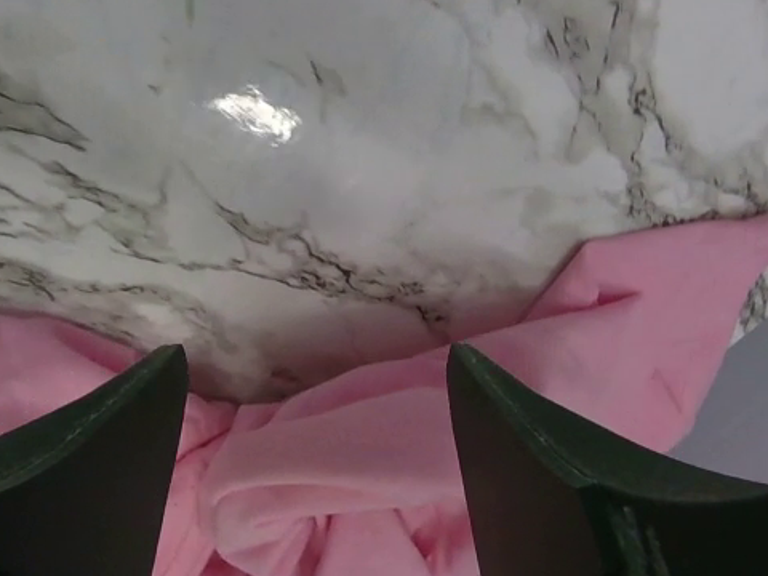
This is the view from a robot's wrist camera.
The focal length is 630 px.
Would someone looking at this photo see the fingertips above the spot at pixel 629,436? yes
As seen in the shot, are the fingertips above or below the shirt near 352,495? above
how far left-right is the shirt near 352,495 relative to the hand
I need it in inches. 0.4 inches to the right
